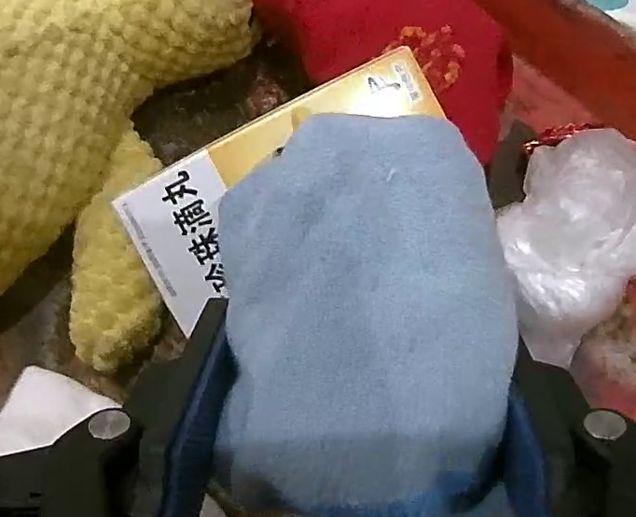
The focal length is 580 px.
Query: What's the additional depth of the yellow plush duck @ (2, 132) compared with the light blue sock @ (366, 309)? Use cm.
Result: Approximately 4.9 cm.
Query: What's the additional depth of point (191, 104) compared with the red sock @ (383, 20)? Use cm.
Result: Approximately 5.4 cm.
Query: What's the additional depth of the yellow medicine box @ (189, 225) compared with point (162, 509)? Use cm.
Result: Approximately 6.4 cm.
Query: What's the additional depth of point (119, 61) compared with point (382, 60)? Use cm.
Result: Approximately 3.8 cm.
